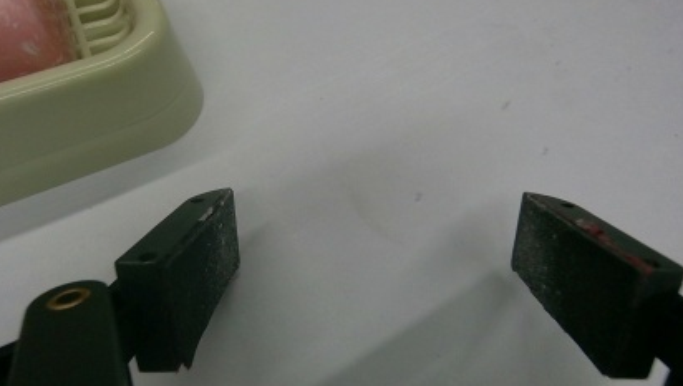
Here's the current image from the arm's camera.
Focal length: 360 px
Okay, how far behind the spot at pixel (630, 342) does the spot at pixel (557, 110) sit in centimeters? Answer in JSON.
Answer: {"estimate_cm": 7.2}
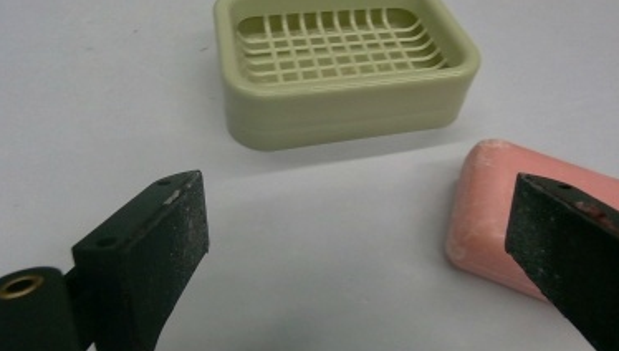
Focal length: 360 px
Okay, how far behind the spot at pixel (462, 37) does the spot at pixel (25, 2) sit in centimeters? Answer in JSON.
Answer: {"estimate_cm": 4.8}
